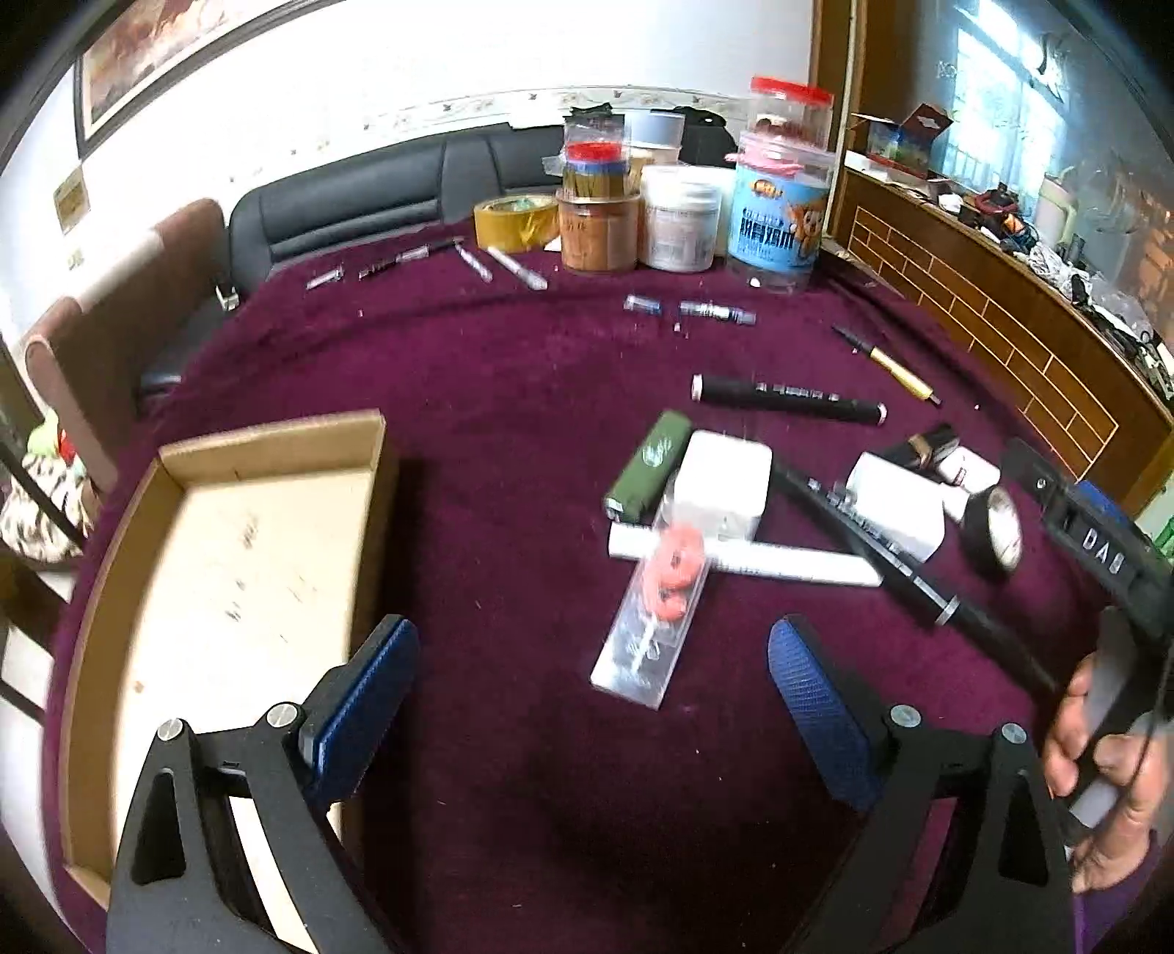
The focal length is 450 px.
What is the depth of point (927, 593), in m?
0.16
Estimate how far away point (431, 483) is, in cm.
24.1
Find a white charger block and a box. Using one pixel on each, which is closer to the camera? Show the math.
White charger block: pixel (723, 478), depth ≈ 21.2 cm
Box: pixel (238, 581), depth ≈ 19.1 cm
Compare the depths: 19.1 < 21.2
Closer to the camera: box
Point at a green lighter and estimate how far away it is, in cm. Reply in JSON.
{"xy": [642, 481], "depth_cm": 22.9}
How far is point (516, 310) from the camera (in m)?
0.36
